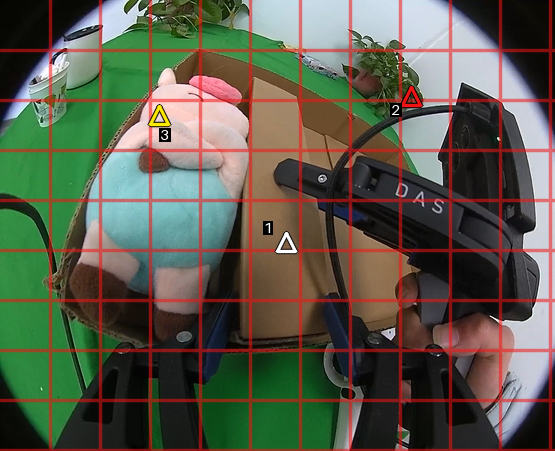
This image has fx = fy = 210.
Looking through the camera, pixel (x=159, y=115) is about 107 mm away.
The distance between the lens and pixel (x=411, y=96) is 703 mm.
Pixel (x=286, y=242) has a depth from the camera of 130 mm.
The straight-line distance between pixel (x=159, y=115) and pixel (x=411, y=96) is 1114 mm.
